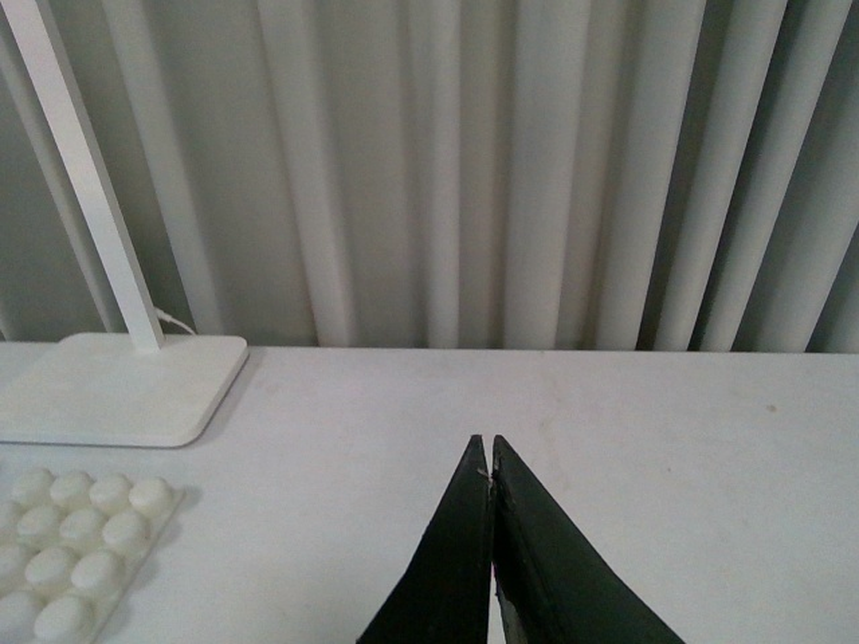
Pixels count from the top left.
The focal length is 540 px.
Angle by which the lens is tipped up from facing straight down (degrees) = 60
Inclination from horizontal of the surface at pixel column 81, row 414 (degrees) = 1
